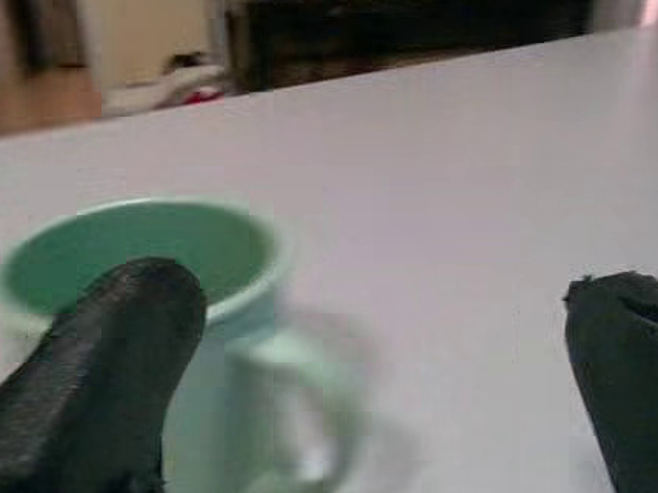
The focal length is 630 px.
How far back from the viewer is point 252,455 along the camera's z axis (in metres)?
0.17

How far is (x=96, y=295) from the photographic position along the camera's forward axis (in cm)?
8.2

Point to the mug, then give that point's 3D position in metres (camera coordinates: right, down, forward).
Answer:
(222, 409), at (-0.027, 0.041, 0.157)

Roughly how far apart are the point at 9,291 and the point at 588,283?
14.4 cm

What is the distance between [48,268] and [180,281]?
0.12m

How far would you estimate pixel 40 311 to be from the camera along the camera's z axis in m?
0.18

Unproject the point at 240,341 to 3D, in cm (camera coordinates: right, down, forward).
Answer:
(-2.2, 2.4, 15.3)

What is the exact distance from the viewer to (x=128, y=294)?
8.2cm

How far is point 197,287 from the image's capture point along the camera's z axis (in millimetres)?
102

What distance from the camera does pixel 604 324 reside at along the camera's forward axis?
8.6cm

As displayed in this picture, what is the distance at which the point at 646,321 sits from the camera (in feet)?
0.26

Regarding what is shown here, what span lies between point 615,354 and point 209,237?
0.493 feet

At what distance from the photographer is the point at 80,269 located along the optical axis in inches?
8.05

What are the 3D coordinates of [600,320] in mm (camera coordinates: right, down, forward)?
(38, 10, 88)

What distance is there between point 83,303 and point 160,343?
0.01 meters
